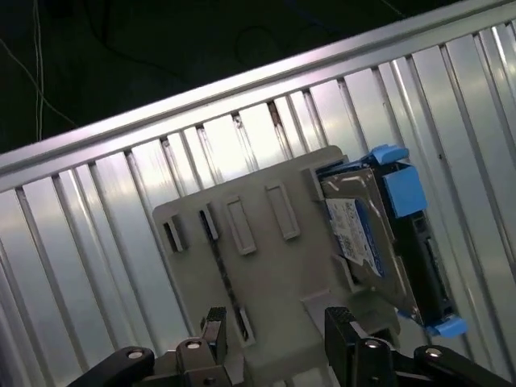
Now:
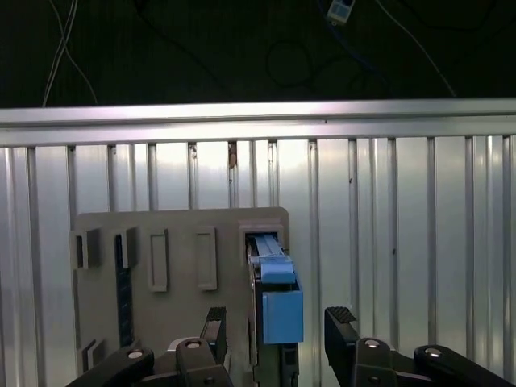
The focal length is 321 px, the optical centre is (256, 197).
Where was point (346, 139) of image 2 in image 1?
[369, 69]
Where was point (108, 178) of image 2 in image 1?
[169, 169]
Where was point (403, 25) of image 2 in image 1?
out of view
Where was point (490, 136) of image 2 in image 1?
[494, 27]
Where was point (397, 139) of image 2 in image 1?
[413, 54]
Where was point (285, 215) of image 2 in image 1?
[338, 151]
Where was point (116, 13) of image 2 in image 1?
[82, 51]
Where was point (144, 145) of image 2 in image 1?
[193, 129]
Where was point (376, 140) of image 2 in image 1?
[395, 62]
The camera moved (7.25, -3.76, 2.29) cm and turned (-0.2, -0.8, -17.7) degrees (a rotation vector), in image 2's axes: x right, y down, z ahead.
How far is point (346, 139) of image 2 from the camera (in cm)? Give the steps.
Same point in image 1: (369, 69)
Lens distortion: small
Corrected for the turn = (369, 69) rotated by (0.2, 0.8, 17.7) degrees = (408, 108)
Shift in x = 408 - 346 = 62 px
Pixels from centre = 408 - 256 = 152 px
Depth = (focal length * move right - pixels from centre * move ahead) / shift = (321 * 7.25 - 152 * 2.29) / 62 = (2327.25 - 348.08) / 62 = 1979.17 / 62 = 31.9 cm
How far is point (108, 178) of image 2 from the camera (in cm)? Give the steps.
Same point in image 1: (169, 169)
Lens distortion: small
Corrected for the turn = (169, 169) rotated by (0.2, 0.8, 17.7) degrees = (186, 144)
Shift in x = 186 - 108 = 78 px
Pixels from centre = 186 - 256 = -70 px
Depth = (focal length * move right - pixels from centre * move ahead) / shift = (321 * 7.25 - (-70) * 2.29) / 78 = (2327.25 - (-160.3)) / 78 = 2487.55 / 78 = 31.9 cm
